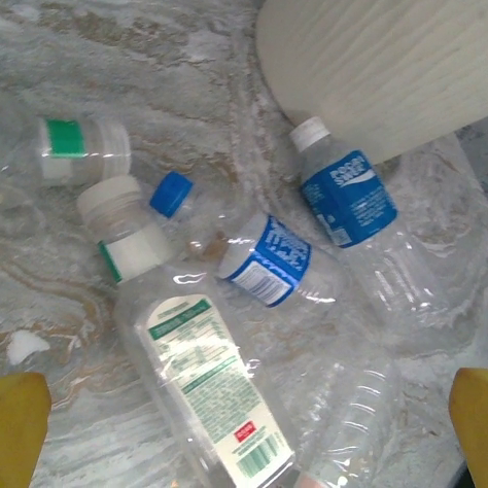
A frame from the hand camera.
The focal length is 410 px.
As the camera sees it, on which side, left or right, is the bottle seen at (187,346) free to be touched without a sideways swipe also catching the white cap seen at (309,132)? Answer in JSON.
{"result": "left"}

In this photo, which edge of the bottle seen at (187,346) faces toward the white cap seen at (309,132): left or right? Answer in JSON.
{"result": "right"}

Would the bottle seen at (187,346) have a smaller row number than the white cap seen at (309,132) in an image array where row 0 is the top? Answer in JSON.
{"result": "no"}

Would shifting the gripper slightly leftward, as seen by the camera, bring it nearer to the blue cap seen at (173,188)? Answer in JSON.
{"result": "yes"}

